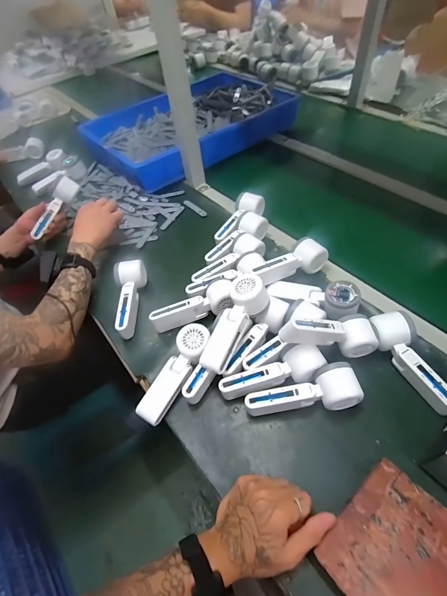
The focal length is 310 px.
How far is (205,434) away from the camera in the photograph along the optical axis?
1.522 feet

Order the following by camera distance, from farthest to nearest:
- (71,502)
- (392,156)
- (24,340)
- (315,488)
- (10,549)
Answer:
(392,156) > (71,502) > (10,549) > (24,340) > (315,488)

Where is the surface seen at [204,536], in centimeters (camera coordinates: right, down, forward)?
(-2.3, 28.7, 37.7)

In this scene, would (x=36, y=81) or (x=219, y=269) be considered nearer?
(x=219, y=269)

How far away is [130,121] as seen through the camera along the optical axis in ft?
3.218

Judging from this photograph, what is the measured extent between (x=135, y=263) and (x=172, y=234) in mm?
166

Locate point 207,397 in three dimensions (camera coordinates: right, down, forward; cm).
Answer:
(-2.5, 16.0, 50.6)

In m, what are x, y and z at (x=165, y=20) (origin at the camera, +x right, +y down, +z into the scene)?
(-0.114, -0.546, 0.617)

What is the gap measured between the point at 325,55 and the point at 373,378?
1.335 metres

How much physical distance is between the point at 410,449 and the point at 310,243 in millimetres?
369

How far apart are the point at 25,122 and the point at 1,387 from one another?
1123mm

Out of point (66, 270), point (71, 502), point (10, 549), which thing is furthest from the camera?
point (71, 502)

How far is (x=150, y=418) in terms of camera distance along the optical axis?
0.472 metres

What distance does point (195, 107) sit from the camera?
0.938m

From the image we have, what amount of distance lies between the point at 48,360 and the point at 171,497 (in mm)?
738

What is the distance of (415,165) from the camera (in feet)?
3.408

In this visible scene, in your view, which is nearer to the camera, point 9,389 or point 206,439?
point 206,439

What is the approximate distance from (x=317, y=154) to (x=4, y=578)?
1.275m

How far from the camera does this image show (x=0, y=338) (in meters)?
0.479

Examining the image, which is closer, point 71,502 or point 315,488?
point 315,488

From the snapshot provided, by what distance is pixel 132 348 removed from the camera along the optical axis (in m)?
0.580

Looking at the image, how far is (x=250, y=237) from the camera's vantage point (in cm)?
65.1

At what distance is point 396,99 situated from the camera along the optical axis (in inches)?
44.89
